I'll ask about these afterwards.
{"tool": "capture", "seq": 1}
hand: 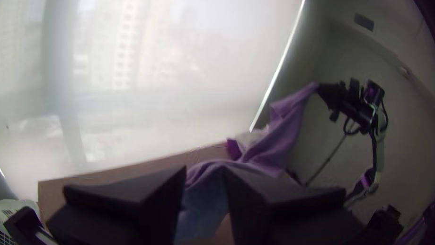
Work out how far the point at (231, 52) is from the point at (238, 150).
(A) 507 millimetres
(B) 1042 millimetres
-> A
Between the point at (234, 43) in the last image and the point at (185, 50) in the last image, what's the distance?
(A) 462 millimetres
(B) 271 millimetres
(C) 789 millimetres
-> B
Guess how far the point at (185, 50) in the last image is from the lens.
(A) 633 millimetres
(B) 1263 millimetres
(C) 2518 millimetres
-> A
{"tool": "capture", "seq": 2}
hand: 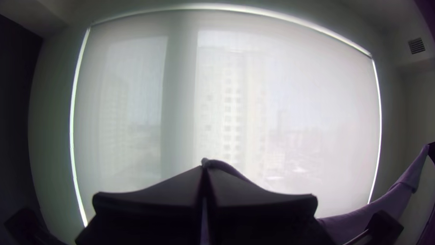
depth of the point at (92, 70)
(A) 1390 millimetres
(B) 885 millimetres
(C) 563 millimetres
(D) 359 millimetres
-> C
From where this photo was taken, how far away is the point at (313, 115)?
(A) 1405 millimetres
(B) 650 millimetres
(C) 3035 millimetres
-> B
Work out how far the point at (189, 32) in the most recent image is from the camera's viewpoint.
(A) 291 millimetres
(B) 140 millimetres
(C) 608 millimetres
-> C
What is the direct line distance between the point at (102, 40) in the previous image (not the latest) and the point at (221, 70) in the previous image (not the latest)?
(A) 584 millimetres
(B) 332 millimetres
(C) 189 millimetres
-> A
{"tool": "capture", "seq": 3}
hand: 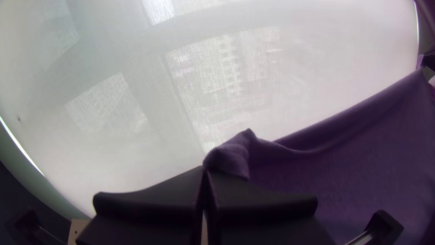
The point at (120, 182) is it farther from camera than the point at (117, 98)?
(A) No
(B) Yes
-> B
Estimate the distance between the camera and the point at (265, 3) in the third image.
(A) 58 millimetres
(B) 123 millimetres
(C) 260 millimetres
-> C
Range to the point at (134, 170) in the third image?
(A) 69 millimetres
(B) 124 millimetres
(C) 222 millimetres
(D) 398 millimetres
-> D
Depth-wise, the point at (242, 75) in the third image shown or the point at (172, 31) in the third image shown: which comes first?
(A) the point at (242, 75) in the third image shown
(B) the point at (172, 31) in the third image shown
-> B
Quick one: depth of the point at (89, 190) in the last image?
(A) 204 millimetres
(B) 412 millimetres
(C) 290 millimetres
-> B
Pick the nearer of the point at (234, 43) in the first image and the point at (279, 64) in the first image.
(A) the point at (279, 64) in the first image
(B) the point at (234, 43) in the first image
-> B
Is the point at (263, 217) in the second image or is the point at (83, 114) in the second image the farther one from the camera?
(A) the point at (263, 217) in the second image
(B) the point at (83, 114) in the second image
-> B
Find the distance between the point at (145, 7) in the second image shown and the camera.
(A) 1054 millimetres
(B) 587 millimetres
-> B
